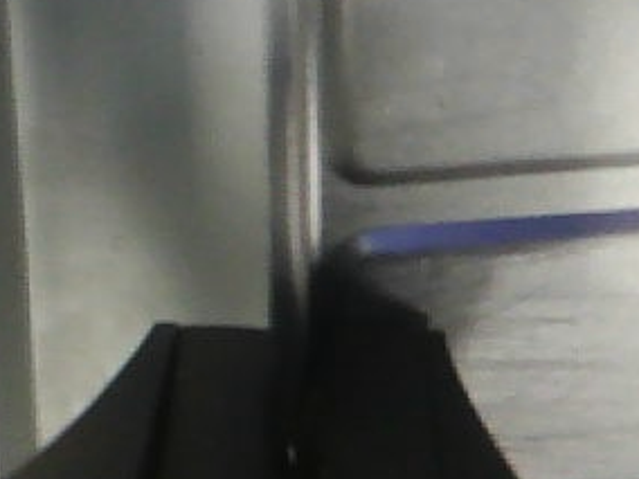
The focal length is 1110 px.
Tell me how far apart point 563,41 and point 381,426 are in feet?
0.189

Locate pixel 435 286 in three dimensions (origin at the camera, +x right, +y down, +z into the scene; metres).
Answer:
(0.014, 0.006, 0.137)

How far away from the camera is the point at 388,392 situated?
0.102 meters

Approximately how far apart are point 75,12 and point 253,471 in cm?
18.6

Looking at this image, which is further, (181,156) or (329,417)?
(181,156)

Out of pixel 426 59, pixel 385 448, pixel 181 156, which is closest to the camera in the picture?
pixel 385 448

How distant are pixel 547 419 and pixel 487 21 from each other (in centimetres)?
5.4

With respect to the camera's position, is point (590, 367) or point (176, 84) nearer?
point (590, 367)

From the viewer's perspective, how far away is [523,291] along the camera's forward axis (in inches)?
5.53

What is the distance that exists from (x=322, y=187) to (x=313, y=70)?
14mm

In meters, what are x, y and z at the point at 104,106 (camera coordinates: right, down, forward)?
(-0.050, -0.031, 0.257)

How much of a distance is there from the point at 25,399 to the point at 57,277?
2.7 centimetres

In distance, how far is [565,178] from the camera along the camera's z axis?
0.447 feet

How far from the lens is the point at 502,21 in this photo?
0.128 metres

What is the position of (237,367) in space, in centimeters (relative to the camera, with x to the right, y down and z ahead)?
(-0.8, 1.2, 10.7)

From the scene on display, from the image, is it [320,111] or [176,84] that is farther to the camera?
[176,84]

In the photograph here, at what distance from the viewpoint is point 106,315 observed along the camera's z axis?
9.82 inches

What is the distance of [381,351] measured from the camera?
4.38 inches

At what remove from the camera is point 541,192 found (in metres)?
0.136

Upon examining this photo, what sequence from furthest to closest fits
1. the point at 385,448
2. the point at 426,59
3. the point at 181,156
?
the point at 181,156 > the point at 426,59 > the point at 385,448

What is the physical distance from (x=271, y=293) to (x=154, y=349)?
0.053 feet

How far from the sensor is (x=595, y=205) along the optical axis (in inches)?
5.47

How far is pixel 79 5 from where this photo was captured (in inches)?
10.01
